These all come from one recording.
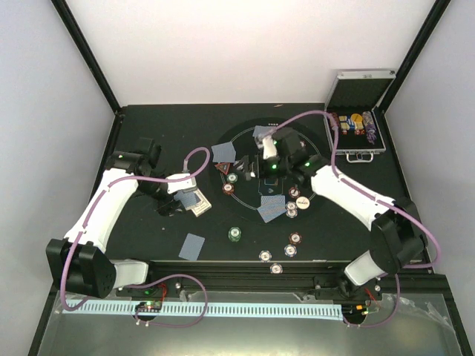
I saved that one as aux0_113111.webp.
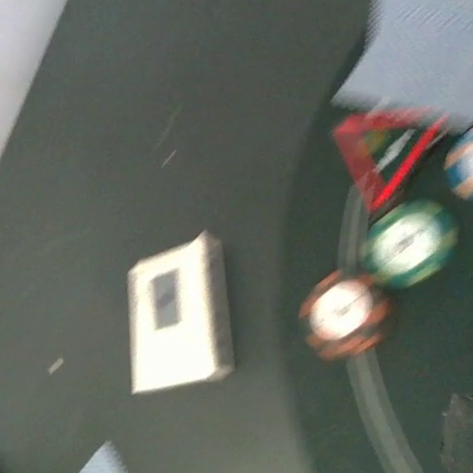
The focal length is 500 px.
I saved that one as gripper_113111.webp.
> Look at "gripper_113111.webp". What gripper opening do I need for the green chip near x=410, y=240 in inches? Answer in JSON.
{"result_in": 2.0}
